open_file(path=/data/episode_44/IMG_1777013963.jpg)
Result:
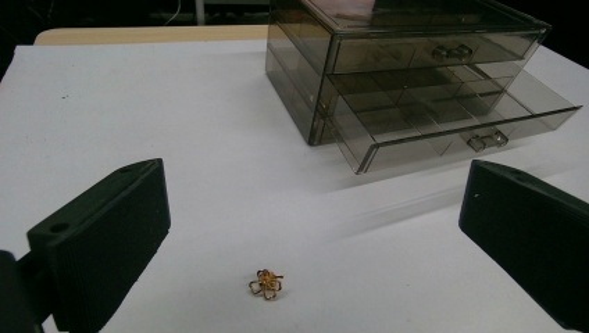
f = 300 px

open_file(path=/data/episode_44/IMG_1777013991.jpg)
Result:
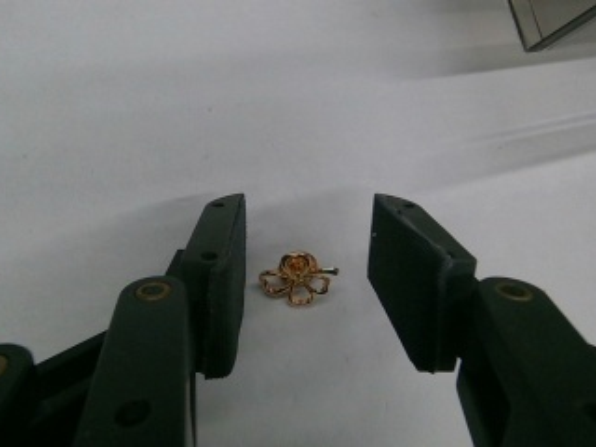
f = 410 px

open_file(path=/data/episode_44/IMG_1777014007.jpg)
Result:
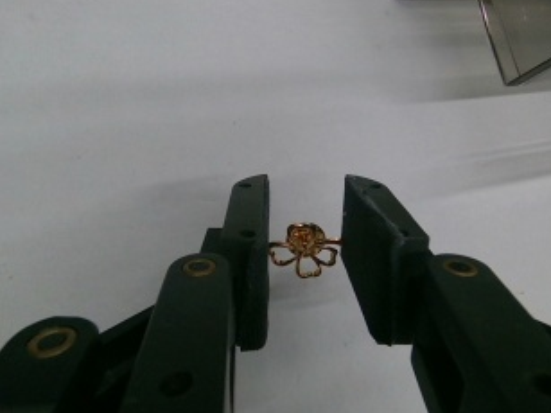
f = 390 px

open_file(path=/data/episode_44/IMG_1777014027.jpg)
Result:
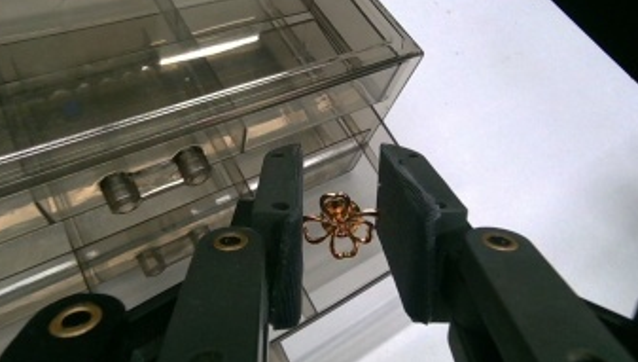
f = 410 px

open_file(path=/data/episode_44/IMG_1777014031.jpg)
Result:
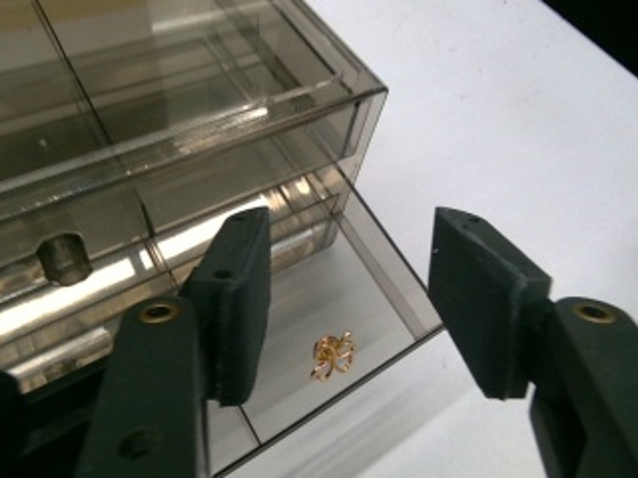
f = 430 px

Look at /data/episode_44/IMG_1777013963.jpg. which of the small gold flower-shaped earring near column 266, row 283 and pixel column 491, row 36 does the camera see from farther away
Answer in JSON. {"value": "pixel column 491, row 36"}
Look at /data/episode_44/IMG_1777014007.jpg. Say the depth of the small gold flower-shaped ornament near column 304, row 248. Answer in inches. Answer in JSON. {"value_in": 3.8}
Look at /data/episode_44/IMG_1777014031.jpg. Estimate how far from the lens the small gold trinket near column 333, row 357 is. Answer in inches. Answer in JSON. {"value_in": 6.2}
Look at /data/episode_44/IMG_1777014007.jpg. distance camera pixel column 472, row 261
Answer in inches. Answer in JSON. {"value_in": 3.0}
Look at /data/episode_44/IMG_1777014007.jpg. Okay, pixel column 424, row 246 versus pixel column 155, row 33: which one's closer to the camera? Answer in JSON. {"value": "pixel column 424, row 246"}
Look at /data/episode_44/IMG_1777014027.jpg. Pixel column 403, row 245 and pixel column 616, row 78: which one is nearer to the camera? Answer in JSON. {"value": "pixel column 403, row 245"}
